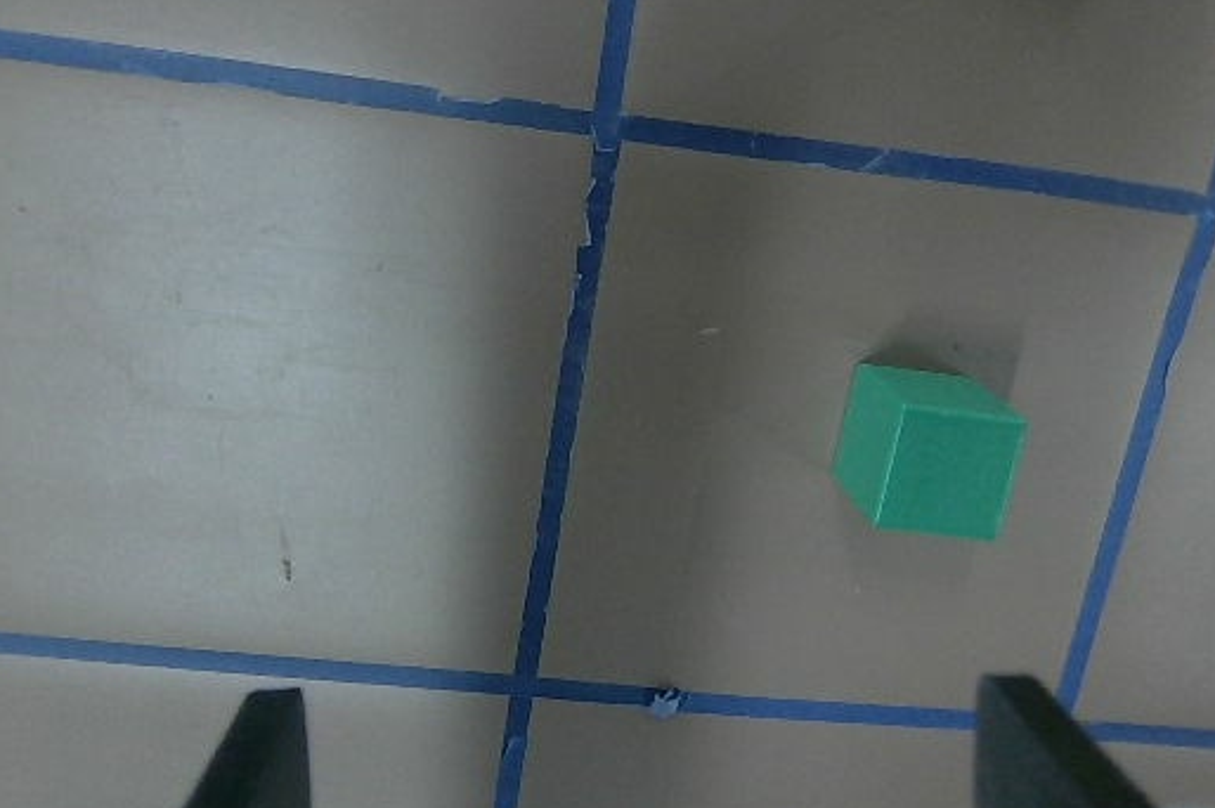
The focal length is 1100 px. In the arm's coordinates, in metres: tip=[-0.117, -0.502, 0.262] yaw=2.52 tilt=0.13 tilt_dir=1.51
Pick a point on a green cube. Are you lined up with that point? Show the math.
Green cube: pixel (927, 457)
Going straight down, the gripper lands at: (534, 308)
Error right in the picture ≈ 0.138 m
Error up in the picture ≈ -0.049 m
Picture right, in the arm's axes = (cos(yaw), sin(yaw)) = (cos(2.52), sin(2.52)) = (-0.813, 0.582)
Picture up, in the arm's axes = (-sin(yaw), cos(yaw)) = (-0.582, -0.813)
Move = error right * picture right + error up * picture up = 0.138 * (-0.813, 0.582) + (-0.049) * (-0.582, -0.813) = (-0.084, 0.120) m
New position = tip + move = (-0.117, -0.502) + (-0.084, 0.120) = (-0.201, -0.382) m
Distance to move = sqrt((-0.084)^2 + 0.120^2) = 0.146 m
Lined up (within 0.02 m)? 0.146 >= 0.02, so no
